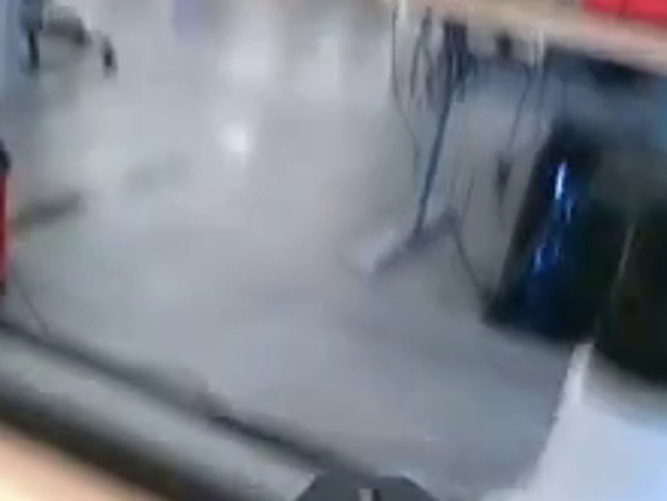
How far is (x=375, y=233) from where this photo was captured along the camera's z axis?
115.93 inches

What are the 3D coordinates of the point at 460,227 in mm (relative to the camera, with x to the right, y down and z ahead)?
(382, -64, 3073)

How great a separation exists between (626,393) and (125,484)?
285 millimetres

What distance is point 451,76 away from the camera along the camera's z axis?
2749 millimetres

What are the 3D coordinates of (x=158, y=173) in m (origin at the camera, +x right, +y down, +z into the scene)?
(-0.548, -0.235, 3.070)

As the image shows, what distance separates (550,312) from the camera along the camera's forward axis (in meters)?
2.540

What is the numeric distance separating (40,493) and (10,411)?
62 mm

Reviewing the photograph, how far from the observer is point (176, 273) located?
2.487m

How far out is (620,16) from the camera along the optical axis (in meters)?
2.384

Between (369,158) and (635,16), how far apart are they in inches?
50.29

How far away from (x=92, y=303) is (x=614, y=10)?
1.392m

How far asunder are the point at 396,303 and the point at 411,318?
0.076 meters

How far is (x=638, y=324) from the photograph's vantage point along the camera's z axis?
0.267 meters

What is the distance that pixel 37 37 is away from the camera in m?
3.837

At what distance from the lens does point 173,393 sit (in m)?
1.972

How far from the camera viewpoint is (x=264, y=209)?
9.727 feet

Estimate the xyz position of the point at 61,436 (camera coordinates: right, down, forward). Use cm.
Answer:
(-14.1, 9.6, 49.7)

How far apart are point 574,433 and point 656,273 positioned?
59 mm
